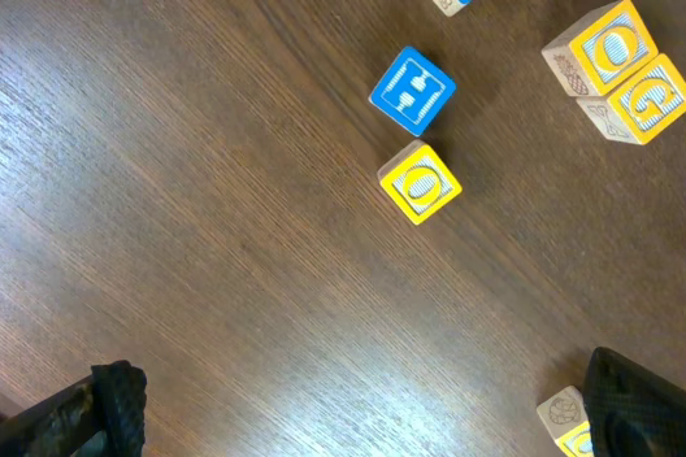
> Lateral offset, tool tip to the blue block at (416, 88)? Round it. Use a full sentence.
The side offset from the fingertips to the blue block at (416, 88) works out to 3cm to the right.
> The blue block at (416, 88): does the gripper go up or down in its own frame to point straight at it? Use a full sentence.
In the gripper's frame, the vertical direction toward the blue block at (416, 88) is up.
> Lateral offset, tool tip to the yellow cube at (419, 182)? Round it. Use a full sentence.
The side offset from the fingertips to the yellow cube at (419, 182) works out to 3cm to the right.
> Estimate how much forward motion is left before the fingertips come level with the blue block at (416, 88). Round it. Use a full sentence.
Depth-wise, along the approach, the blue block at (416, 88) lies in front of the fingers by 13cm.
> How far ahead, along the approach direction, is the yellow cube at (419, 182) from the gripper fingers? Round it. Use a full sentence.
Along the tool axis, the yellow cube at (419, 182) sits beyond the tool tip by 13cm.
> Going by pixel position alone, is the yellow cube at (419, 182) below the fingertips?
No.
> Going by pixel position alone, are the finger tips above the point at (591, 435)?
Yes.
